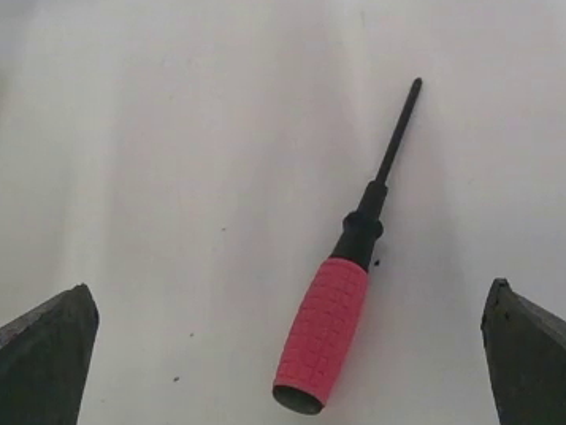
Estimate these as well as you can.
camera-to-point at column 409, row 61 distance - 32 centimetres
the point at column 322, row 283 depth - 25 centimetres
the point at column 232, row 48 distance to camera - 36 centimetres
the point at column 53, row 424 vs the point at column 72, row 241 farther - The point at column 72, row 241
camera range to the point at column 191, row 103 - 34 centimetres
